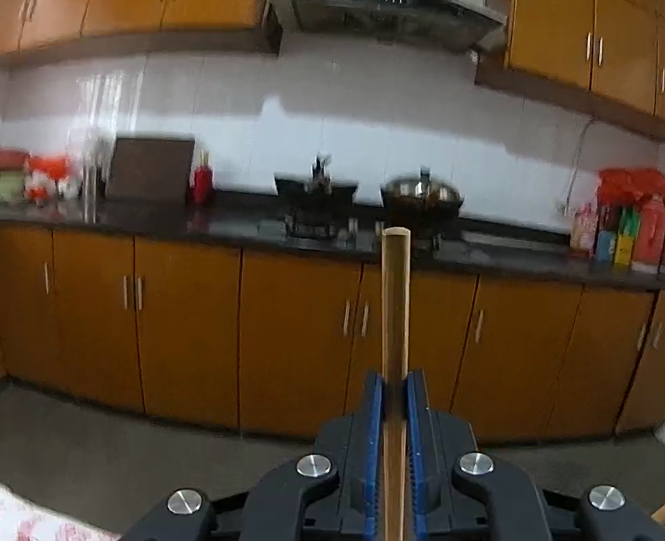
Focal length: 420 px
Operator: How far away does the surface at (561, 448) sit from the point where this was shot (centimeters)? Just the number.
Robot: 145.9
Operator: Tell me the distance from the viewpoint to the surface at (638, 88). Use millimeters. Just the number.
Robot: 1301
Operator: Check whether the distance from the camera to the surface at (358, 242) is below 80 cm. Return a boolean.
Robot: False
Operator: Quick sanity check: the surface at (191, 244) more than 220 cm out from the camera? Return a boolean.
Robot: False
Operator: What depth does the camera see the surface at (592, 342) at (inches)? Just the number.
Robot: 52.8
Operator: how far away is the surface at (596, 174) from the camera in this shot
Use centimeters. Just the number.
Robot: 174.0
